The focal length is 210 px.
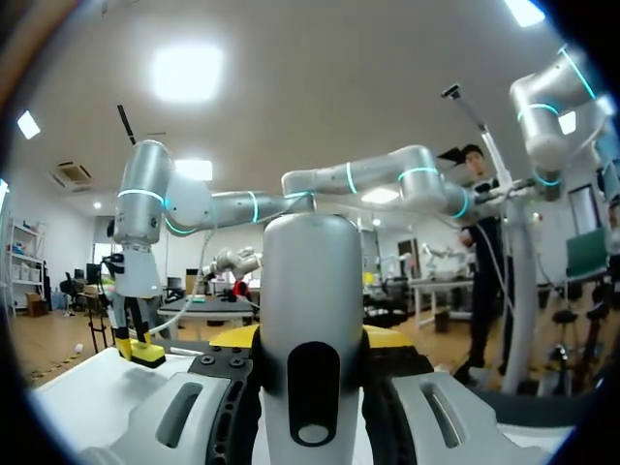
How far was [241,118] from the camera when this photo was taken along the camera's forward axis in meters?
1.885

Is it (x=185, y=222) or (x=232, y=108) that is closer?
(x=185, y=222)

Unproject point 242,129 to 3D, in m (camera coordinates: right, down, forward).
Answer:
(-0.851, -1.301, 2.063)

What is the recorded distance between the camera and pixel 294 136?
91.09 inches

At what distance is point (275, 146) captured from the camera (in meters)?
2.483

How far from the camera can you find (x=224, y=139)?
219.4 centimetres

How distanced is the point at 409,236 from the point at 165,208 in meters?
5.795

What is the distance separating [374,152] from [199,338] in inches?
134.09

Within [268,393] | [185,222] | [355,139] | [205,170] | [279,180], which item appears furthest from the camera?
[279,180]

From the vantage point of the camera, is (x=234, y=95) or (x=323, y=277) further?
(x=234, y=95)

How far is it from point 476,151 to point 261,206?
1.726 metres

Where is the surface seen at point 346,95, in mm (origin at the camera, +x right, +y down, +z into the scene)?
(316, -1457, 1684)

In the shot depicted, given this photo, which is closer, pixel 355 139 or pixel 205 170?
pixel 355 139

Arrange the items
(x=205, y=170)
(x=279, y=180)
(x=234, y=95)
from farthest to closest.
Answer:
(x=279, y=180) → (x=205, y=170) → (x=234, y=95)

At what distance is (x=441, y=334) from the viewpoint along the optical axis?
90.76 inches

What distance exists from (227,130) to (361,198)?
3024 mm

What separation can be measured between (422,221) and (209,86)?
17.626ft

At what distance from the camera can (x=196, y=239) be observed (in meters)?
4.215

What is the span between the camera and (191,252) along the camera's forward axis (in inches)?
161.77

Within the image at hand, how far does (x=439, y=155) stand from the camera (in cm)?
262.0

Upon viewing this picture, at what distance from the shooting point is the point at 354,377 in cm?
7.5

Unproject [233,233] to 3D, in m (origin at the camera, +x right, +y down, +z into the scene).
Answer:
(-1.932, -0.137, 4.640)

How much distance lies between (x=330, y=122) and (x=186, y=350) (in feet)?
7.962
